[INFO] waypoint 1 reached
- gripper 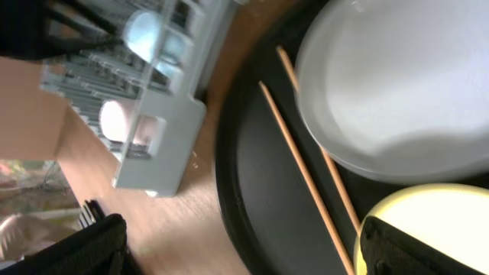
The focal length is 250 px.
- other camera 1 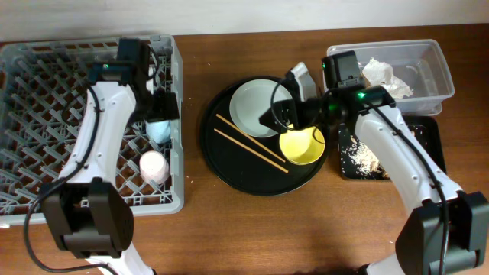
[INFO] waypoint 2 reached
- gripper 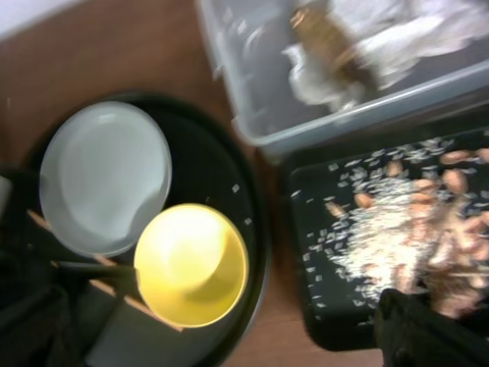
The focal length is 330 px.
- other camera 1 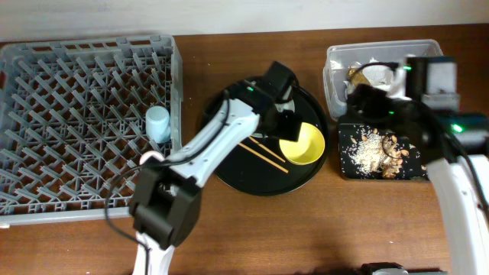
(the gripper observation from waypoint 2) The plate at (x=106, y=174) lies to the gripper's left.
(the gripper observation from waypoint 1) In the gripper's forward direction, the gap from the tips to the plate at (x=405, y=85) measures 146 mm.
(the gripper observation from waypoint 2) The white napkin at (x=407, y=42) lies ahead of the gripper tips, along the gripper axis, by 289 mm.
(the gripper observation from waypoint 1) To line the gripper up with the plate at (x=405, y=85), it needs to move 143 mm to the right.
